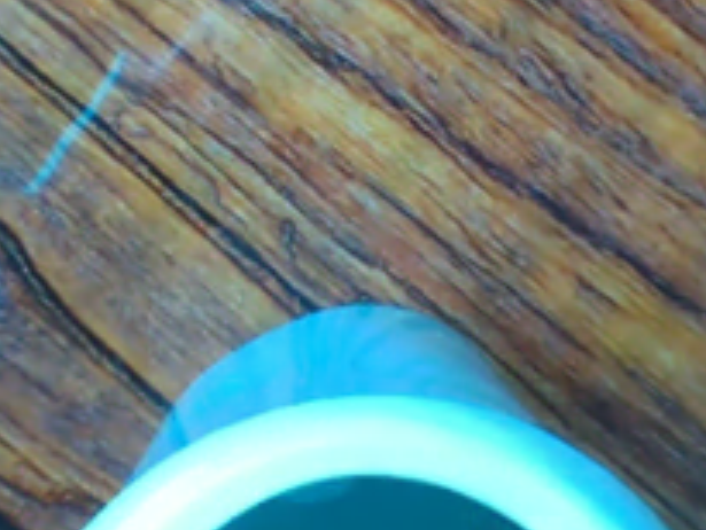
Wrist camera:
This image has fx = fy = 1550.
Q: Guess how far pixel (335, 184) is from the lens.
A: Around 0.400 metres
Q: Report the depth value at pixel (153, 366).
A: Around 0.409 metres
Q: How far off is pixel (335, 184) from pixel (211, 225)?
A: Around 0.034 metres
